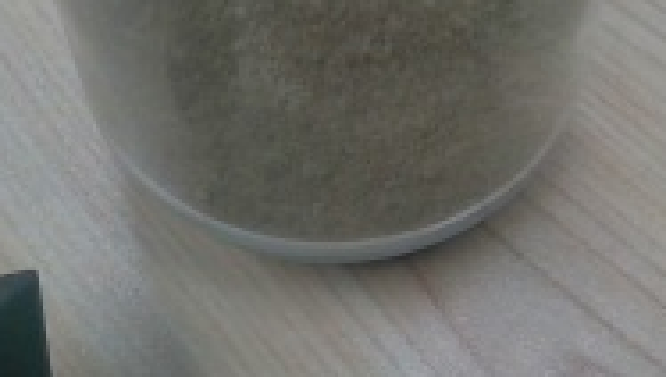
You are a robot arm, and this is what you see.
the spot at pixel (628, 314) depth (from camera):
105 mm
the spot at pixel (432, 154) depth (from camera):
95 mm
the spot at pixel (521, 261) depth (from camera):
110 mm
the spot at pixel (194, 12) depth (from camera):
81 mm
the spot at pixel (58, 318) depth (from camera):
108 mm
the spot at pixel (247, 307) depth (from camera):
108 mm
